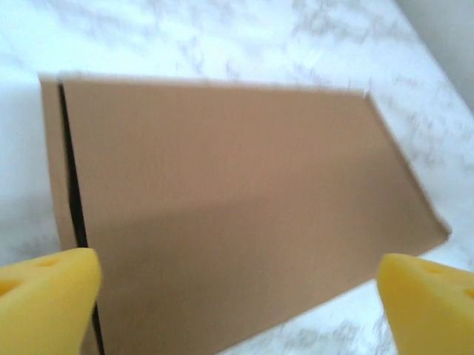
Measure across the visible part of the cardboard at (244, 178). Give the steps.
Real size ~ 17.3 cm
Opposite edges: (244, 86), (244, 339)
Apparent size = 339 - 86 = 253 px
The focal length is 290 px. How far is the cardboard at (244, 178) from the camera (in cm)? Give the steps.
Depth = focal length * real size / apparent size = 290 * 17.3 / 253 = 19.8 cm
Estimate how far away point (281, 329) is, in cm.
20.4
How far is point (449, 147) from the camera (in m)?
0.443
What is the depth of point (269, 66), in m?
0.334
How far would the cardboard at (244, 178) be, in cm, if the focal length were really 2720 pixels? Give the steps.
Depth = focal length * real size / apparent size = 2720 * 17.3 / 253 = 186.0 cm
